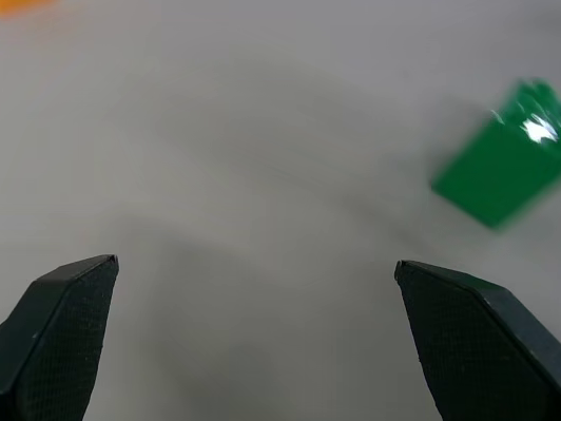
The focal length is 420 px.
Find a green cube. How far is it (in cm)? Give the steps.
Pixel: (516, 157)
Edge pixels: (482, 129), (546, 187)
Span in the image = √((546 - 482)² + (187 - 129)²) = 86 px
Real span ≈ 3.1 cm
Distance = focal length · real span / span in the image = 420 · 3.1 / 86 = 15.1 cm
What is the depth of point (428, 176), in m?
0.171
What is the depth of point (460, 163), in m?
0.165
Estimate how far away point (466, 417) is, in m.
0.072
